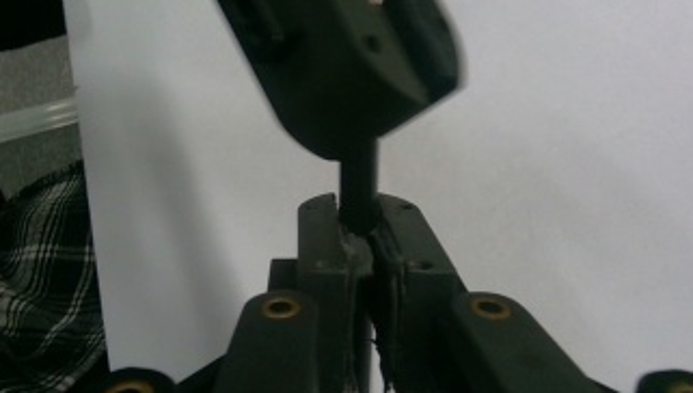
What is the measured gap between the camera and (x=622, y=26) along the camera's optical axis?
33.3 centimetres

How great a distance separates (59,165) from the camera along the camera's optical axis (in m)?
1.210

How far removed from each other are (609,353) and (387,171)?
0.126m

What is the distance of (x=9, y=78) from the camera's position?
1.378 meters

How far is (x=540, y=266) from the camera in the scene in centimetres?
21.8

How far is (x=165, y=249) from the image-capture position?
212 mm

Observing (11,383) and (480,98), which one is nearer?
(11,383)

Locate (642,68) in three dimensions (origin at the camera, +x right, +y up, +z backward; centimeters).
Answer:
(18.3, 7.9, -30.8)

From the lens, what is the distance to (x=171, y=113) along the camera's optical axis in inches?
10.43

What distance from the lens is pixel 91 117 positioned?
0.261 m

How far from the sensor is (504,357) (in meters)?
0.063

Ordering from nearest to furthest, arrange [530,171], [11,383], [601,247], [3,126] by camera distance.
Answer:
[11,383]
[601,247]
[530,171]
[3,126]

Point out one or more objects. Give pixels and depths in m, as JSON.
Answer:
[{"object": "thin black rod", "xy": [357, 184], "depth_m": 0.095}]

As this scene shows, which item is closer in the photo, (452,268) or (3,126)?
(452,268)

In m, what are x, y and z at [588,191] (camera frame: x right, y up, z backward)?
(0.121, 0.002, -0.246)

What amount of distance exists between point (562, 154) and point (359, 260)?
0.205 meters

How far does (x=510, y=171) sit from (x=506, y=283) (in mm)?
67

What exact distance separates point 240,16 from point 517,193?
8.03 inches
